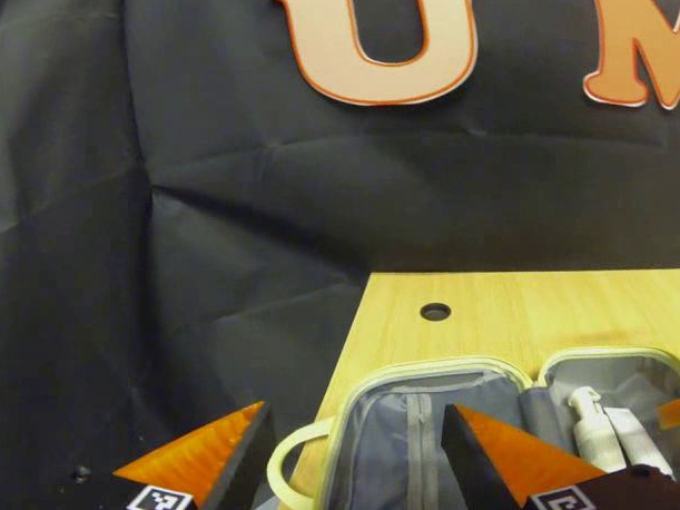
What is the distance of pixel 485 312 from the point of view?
611 millimetres

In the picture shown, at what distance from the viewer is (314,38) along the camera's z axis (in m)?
0.47

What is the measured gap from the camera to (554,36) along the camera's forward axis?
362 millimetres

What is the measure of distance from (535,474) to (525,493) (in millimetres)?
13

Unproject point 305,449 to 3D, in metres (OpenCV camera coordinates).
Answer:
(-0.046, 0.270, 0.377)

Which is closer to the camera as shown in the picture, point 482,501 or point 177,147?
point 482,501

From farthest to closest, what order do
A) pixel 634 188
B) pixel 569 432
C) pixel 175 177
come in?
pixel 175 177 → pixel 634 188 → pixel 569 432

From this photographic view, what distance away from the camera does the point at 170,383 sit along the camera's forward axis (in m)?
0.73

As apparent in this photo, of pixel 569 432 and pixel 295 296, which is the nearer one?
pixel 569 432

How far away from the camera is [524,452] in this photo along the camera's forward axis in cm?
9.8

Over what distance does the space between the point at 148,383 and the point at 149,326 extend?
0.15 m

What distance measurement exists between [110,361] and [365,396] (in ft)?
1.72

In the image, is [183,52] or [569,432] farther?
[183,52]

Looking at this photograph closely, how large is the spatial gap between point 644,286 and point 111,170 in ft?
3.72

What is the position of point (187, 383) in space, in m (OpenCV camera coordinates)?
(-0.379, 0.352, 0.765)

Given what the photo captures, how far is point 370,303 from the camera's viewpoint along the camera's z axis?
689 millimetres

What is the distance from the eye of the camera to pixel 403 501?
10.56 inches

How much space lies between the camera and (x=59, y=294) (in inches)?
18.59

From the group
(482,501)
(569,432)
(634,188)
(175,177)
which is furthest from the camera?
(175,177)

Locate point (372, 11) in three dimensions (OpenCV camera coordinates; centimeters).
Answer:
(4.1, -41.5, 41.5)

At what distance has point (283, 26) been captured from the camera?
45.9cm

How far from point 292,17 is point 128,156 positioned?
1.396ft

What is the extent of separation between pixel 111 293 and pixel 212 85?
479 millimetres
